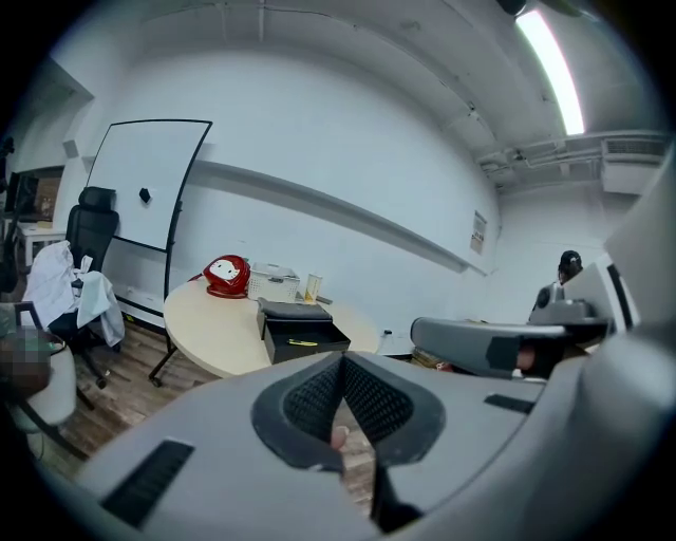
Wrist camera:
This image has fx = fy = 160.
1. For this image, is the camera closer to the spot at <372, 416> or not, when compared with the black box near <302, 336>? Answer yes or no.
Yes.
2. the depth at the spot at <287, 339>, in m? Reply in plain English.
The distance between the lens and the spot at <287, 339> is 0.46 m.
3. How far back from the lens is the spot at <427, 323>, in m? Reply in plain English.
Looking through the camera, the spot at <427, 323> is about 0.10 m away.
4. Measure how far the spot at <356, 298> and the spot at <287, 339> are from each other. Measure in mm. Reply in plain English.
The straight-line distance between the spot at <356, 298> and the spot at <287, 339> is 1060 mm.
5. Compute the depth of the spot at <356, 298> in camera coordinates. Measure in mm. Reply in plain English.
The z-distance from the camera to the spot at <356, 298> is 1472 mm.
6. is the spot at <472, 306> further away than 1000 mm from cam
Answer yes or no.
Yes.
